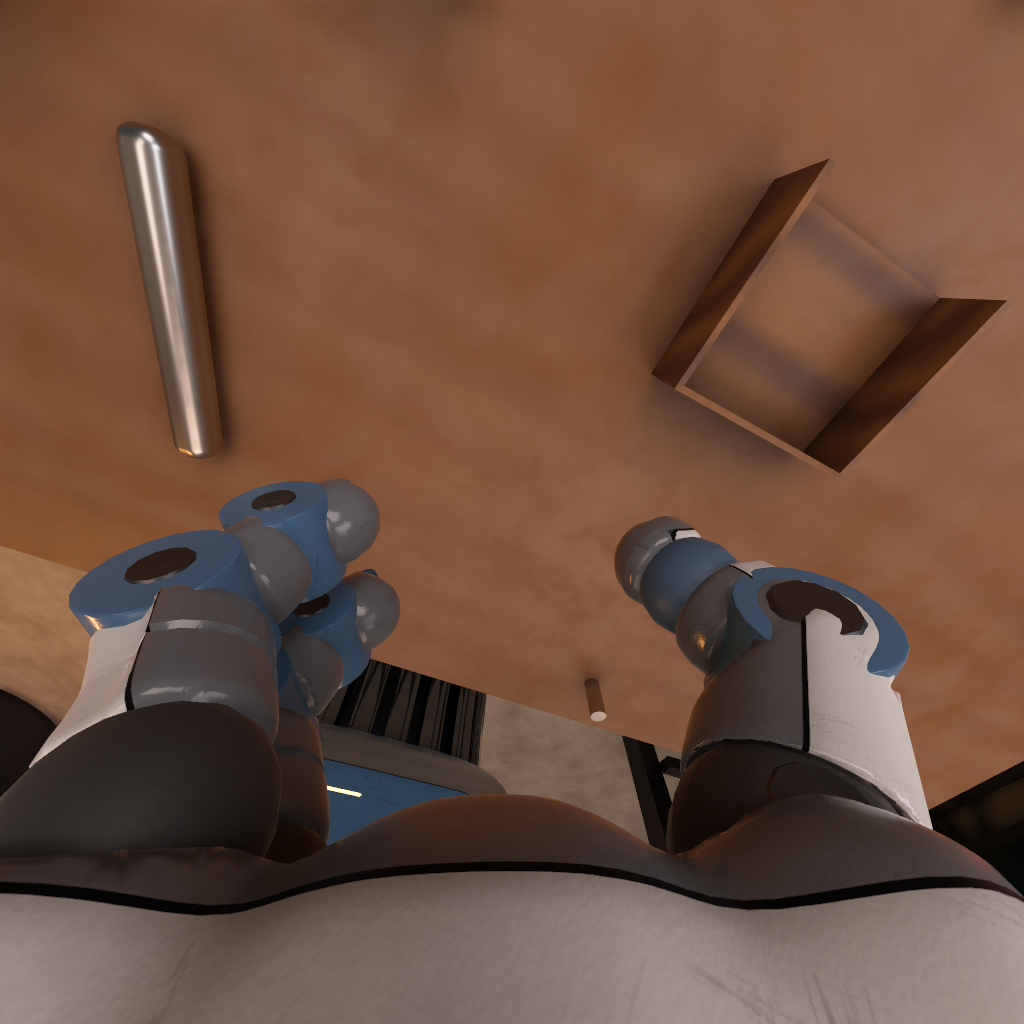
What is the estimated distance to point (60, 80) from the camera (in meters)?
0.158

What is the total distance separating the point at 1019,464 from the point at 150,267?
469mm

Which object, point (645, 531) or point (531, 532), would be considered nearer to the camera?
point (645, 531)

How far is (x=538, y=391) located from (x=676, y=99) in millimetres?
126

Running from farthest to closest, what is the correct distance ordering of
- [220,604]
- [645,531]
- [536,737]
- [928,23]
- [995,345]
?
1. [536,737]
2. [995,345]
3. [928,23]
4. [645,531]
5. [220,604]

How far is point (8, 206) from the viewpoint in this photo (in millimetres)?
177

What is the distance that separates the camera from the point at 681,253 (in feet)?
0.619

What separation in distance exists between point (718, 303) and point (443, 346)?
5.07 inches

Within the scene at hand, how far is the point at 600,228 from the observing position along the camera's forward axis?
0.184m

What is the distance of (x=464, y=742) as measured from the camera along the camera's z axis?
537 millimetres

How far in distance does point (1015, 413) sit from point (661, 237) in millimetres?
229

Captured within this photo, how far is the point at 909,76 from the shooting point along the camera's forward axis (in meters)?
0.160

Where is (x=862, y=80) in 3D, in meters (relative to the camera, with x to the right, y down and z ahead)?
(0.138, -0.170, 0.161)

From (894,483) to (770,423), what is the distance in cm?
10.0

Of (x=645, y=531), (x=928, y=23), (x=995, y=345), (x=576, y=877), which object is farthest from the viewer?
(x=995, y=345)

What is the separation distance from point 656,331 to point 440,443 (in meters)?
0.128

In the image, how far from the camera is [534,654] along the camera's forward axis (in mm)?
320

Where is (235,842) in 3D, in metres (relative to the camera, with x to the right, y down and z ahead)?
(-0.028, 0.033, 0.041)

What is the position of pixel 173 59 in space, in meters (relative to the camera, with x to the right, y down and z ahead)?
(-0.130, -0.173, 0.156)

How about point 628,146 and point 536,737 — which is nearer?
point 628,146

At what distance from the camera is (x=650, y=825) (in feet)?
4.569

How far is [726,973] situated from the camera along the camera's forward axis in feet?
0.086

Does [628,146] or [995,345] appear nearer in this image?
[628,146]
